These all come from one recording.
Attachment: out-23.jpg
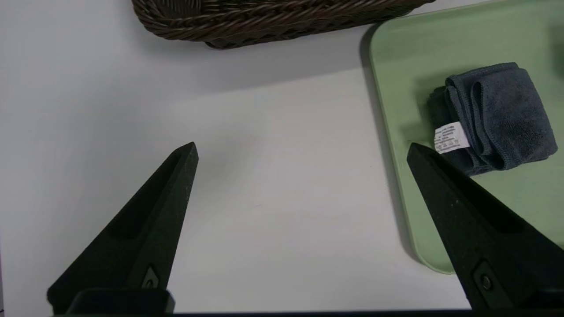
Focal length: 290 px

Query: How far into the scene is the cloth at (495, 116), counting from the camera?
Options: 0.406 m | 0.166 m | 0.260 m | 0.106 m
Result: 0.260 m
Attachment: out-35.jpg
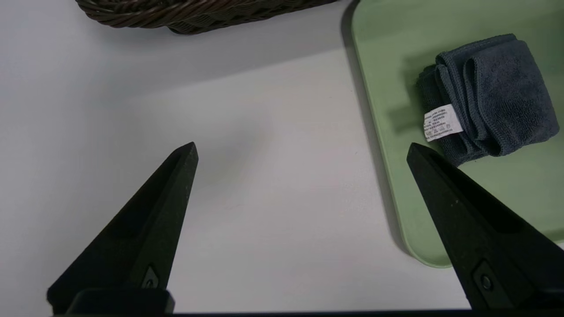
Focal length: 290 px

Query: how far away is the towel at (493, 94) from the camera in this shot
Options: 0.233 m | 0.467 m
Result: 0.233 m
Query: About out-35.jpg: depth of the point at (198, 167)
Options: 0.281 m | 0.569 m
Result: 0.281 m
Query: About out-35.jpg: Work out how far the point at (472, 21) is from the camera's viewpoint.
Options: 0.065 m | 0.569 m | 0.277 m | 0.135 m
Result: 0.277 m
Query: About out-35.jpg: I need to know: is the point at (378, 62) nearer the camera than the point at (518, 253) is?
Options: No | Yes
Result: No
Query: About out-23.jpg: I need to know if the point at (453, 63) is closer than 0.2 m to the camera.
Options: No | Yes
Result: No
